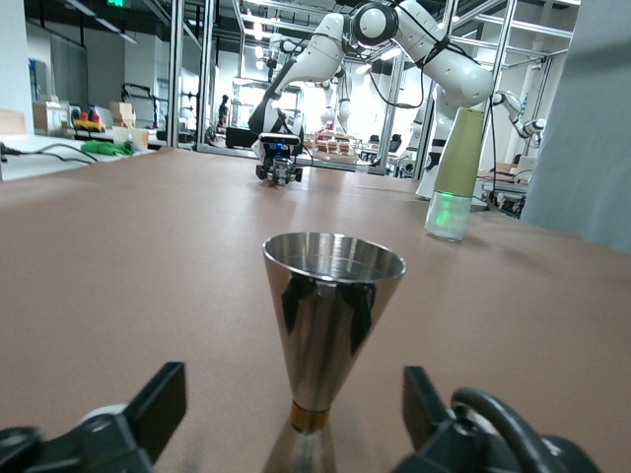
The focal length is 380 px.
Input: For the log: distance between the spot at pixel x=246, y=189 and the steel cone-shaped cup located at x=334, y=315?
(A) 80.9 cm (B) 170.9 cm (C) 248.4 cm (D) 117.6 cm
Output: (A)
Input: Looking at this photo, is the spot at pixel x=21, y=143 or the steel cone-shaped cup located at x=334, y=315 farther from where the picture was taken?
(A) the spot at pixel x=21, y=143 (B) the steel cone-shaped cup located at x=334, y=315
Output: (A)
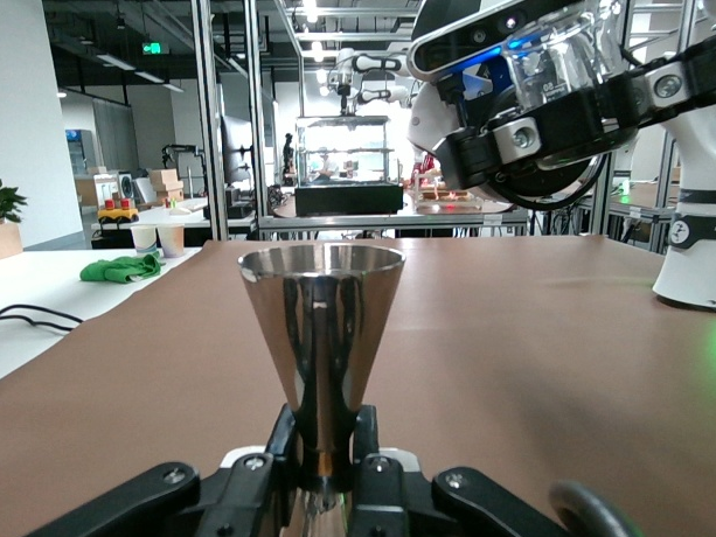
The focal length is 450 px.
Input: For the log: distance between the spot at pixel x=275, y=286 and the cup located at x=322, y=322?
Output: 1.6 cm
Input: Looking at this photo, is the spot at pixel x=591, y=327 or the cup located at x=322, y=322 farther from where the picture was taken?
(A) the cup located at x=322, y=322 (B) the spot at pixel x=591, y=327
Output: (B)
